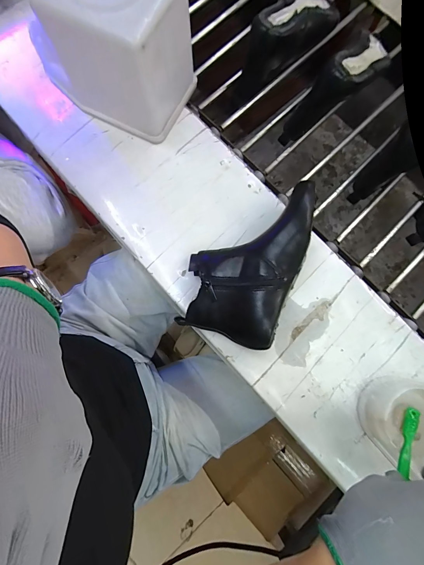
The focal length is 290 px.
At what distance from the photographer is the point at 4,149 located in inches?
22.95

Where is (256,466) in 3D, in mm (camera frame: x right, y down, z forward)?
(127, 526, 823)

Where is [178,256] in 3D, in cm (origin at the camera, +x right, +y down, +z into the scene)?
(-5.2, -4.0, 44.4)

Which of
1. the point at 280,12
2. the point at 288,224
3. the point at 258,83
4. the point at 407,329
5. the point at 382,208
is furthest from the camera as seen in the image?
the point at 382,208

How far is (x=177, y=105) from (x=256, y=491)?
94.2cm

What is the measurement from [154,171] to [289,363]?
0.36 meters

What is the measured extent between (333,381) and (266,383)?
0.316 feet

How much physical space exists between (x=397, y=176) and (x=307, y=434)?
44.7cm

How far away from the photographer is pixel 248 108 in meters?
0.54

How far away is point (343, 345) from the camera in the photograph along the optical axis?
424 mm

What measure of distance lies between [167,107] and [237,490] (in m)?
0.94

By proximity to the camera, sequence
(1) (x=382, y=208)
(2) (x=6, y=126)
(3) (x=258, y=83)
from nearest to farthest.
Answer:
(3) (x=258, y=83)
(1) (x=382, y=208)
(2) (x=6, y=126)

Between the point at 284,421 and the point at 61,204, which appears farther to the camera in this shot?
the point at 61,204

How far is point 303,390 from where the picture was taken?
41.0 cm

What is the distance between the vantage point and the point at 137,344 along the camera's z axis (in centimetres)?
52.5

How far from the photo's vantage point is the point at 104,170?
0.47m

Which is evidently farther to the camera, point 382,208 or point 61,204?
point 382,208

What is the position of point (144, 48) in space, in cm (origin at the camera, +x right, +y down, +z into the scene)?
(-7.8, -27.1, 33.3)

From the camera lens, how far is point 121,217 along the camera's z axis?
1.481 feet

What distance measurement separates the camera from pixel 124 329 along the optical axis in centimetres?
50.5

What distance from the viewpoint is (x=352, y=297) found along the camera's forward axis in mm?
436

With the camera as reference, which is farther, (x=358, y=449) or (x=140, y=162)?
(x=140, y=162)

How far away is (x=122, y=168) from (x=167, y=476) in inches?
19.79
